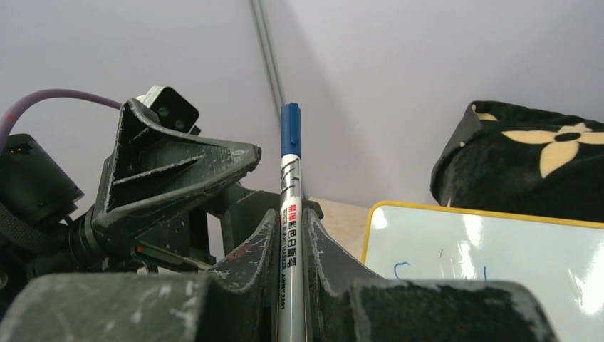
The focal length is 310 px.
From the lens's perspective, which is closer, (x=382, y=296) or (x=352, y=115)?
(x=382, y=296)

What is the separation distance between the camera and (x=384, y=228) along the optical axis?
0.42 metres

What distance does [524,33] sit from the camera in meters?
0.56

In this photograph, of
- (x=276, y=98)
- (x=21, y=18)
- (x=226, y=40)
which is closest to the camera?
(x=21, y=18)

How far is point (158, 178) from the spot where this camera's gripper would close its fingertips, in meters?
0.08

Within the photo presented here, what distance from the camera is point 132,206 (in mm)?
154

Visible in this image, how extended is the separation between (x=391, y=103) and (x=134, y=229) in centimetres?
70.8

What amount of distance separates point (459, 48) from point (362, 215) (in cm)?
48.6

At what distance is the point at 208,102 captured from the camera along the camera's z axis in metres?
0.81

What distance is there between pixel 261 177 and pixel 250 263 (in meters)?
0.89

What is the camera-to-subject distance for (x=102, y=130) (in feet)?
2.11

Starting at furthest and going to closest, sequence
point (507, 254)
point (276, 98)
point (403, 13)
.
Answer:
point (276, 98), point (403, 13), point (507, 254)

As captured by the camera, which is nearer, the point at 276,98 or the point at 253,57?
the point at 253,57

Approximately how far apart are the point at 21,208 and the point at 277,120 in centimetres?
81.9

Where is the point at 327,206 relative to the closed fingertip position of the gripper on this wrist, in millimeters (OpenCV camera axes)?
(84, 86, 840)

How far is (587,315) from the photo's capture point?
291 mm

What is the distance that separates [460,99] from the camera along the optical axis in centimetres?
66.4

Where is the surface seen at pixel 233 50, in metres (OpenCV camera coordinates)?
(-0.192, -0.338, 0.851)

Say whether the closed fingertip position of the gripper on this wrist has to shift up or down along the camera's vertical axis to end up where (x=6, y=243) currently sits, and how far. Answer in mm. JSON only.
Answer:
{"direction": "down", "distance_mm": 30}

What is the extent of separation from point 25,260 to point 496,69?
0.75 m

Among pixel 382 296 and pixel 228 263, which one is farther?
pixel 228 263

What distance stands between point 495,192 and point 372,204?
1.496 feet

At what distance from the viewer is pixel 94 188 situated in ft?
2.10

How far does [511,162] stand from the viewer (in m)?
0.49

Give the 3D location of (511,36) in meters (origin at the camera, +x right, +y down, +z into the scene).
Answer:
(0.391, -0.254, 0.568)

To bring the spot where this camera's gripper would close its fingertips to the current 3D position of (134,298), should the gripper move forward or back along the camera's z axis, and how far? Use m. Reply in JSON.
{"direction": "back", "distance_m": 0.117}

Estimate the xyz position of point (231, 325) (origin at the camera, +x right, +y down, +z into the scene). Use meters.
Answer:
(-0.009, 0.019, 0.039)
